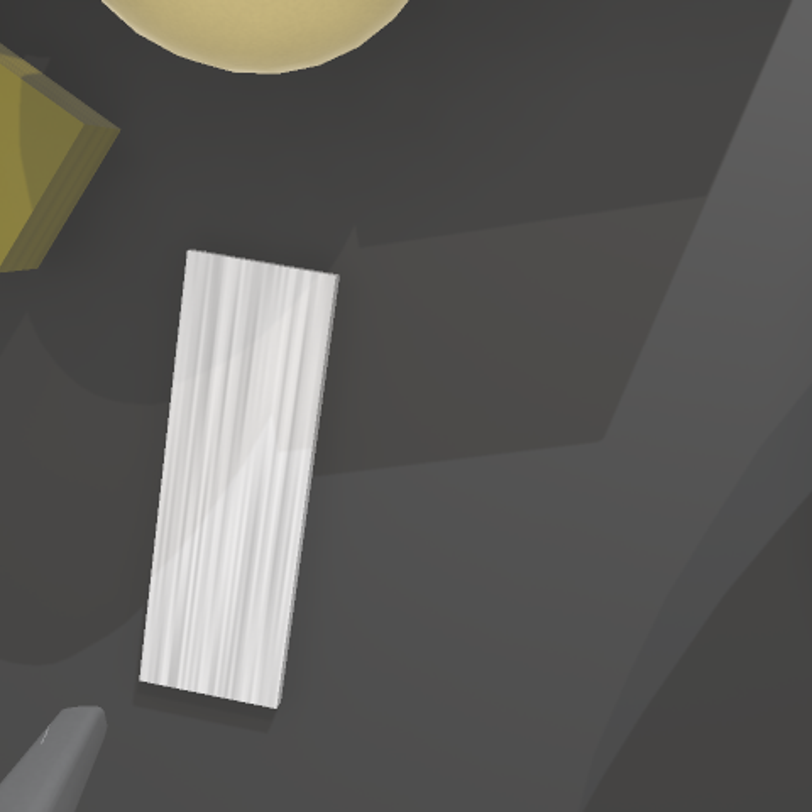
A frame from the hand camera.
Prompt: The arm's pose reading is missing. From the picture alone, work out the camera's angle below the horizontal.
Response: 76°

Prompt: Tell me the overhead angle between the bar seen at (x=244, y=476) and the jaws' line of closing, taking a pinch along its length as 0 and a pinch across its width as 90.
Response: 80°

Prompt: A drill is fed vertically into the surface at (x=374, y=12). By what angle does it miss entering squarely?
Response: 82°

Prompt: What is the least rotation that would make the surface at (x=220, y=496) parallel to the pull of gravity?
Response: 90°

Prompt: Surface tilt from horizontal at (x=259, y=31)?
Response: 63°

